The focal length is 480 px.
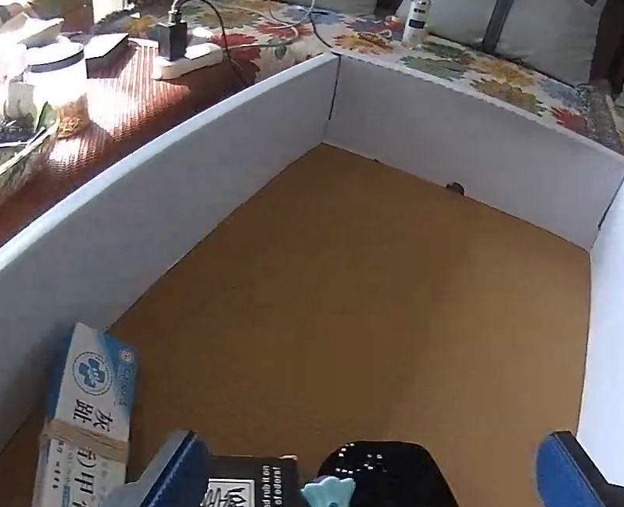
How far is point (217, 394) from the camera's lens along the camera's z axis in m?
0.261

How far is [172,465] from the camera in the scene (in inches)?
3.64

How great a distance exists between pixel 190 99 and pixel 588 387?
66.4 cm

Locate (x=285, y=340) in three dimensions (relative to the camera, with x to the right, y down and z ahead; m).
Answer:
(-0.017, 0.053, 0.295)

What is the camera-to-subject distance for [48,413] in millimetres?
196

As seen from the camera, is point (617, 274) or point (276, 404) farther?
point (617, 274)

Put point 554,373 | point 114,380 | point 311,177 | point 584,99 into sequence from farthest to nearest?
point 584,99 → point 311,177 → point 554,373 → point 114,380

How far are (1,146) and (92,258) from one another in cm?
36.1

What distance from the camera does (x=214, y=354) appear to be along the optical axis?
0.282 metres

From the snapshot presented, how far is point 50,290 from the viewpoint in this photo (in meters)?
0.221

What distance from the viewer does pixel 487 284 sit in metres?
0.352

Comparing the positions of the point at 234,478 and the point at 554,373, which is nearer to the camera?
the point at 234,478

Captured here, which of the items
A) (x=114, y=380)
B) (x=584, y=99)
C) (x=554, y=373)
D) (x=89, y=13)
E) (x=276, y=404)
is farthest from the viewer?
(x=89, y=13)

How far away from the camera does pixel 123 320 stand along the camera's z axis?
0.957 feet

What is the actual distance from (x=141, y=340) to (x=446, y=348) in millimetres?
195

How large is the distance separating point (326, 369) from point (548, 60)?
1.176m

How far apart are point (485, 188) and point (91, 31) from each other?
104.1 cm

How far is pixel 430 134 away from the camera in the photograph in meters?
0.426

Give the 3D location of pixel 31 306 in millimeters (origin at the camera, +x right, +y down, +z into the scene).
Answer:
(-141, 22, 211)

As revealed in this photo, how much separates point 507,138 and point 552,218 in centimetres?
8.7

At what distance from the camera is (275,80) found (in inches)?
14.56

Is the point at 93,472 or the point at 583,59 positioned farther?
the point at 583,59

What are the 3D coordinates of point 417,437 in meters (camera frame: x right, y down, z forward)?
(0.058, 0.103, 0.251)
